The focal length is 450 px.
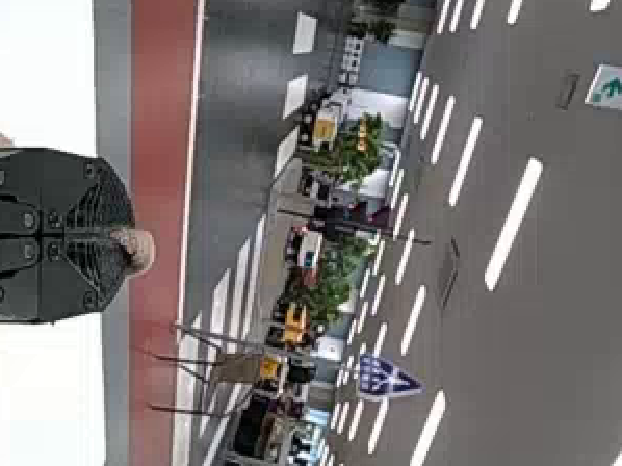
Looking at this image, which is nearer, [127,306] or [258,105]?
[127,306]

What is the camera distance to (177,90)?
2814 millimetres

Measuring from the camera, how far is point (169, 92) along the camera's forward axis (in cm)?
268.1

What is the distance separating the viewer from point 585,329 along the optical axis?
108.99 inches

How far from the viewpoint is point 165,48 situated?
8.261 ft

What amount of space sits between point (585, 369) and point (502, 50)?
15.181 feet

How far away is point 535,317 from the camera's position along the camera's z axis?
3449mm

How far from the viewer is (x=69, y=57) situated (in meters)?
0.495

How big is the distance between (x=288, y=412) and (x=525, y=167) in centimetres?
732.6

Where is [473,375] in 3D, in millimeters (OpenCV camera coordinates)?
(1565, 1382, 4434)

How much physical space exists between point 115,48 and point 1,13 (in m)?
1.834

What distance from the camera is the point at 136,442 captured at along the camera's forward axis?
3.395 m

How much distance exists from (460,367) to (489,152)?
2.531 meters

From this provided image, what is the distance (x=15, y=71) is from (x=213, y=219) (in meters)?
3.832

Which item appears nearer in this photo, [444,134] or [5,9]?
[5,9]

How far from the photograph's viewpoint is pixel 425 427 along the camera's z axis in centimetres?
558.9

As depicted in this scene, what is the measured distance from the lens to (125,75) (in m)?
2.143

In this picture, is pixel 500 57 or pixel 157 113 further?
pixel 500 57

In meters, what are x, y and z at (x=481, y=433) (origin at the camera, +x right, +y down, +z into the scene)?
(1.471, 1.740, 3.955)

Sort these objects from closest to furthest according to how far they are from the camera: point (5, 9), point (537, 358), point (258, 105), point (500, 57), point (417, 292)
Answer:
point (5, 9) < point (537, 358) < point (258, 105) < point (500, 57) < point (417, 292)

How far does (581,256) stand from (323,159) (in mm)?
6398

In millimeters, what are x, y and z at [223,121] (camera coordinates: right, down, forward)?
(-769, -975, 3915)

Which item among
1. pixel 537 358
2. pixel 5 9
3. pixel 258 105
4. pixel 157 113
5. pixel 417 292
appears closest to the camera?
pixel 5 9
